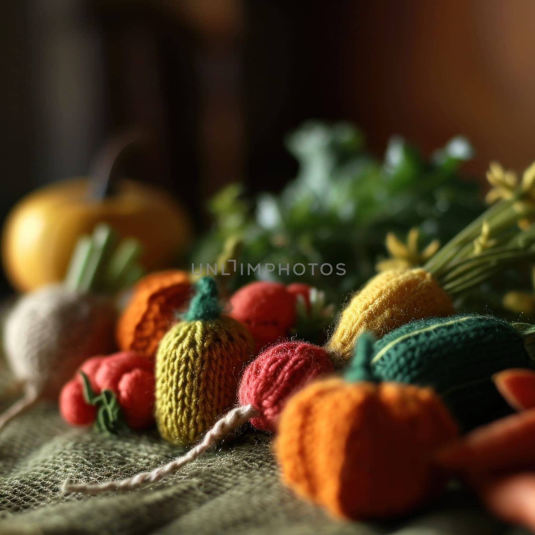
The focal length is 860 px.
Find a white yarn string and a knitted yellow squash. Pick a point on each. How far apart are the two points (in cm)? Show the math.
White yarn string: at (175, 464), depth ≈ 32.1 cm
Knitted yellow squash: at (198, 367), depth ≈ 34.3 cm
Difference across the image ≈ 3.4 cm
Depth difference = 34.3 - 32.1 = 2.2 cm
Straight-line distance = sqrt(difference across the image^2 + depth difference^2) = sqrt(3.4^2 + 2.2^2) = 4.0 cm
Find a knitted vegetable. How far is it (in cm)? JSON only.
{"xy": [253, 405], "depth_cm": 32.9}
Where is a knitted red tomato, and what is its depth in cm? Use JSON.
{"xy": [281, 311], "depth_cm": 38.4}
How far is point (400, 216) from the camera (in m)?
0.520
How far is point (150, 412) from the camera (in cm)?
37.1
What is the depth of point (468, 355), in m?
0.315
